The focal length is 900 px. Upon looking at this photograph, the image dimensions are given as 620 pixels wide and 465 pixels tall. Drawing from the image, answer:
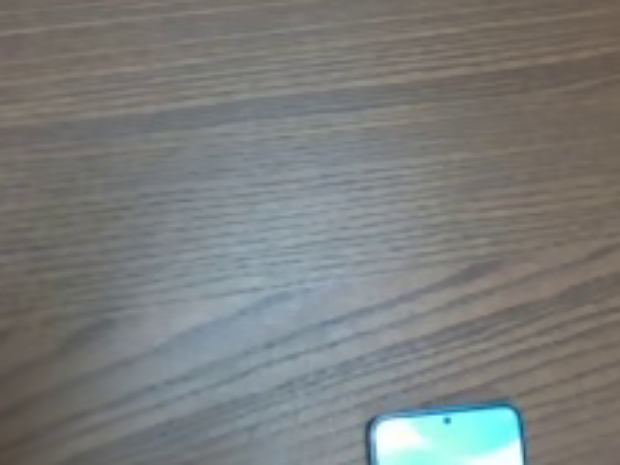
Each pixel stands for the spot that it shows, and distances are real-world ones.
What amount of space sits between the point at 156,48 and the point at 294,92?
0.222 ft

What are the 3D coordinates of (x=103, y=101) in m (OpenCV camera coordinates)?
(-0.094, -0.060, 0.424)

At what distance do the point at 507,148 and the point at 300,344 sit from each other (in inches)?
5.73

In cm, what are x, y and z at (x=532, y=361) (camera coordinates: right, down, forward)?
(11.1, 6.4, 43.9)

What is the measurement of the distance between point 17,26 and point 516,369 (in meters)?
0.284

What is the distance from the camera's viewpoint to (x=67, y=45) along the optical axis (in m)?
0.426

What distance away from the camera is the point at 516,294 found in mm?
444

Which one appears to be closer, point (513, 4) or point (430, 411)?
point (430, 411)

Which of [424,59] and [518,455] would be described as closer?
[518,455]

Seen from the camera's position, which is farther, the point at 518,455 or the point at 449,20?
the point at 449,20

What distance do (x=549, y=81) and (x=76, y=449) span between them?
0.294 m

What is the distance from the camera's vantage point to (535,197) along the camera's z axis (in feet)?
1.493

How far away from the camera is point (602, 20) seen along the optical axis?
47.9 centimetres

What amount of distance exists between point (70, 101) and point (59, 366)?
12.1 centimetres

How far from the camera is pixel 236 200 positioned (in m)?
0.427

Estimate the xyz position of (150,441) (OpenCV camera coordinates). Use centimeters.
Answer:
(-7.1, 9.4, 40.0)

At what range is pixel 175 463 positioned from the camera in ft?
1.313

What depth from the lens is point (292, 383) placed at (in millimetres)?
416

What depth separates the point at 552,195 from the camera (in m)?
0.457

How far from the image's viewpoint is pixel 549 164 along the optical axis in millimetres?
459

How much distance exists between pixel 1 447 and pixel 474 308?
0.748 feet
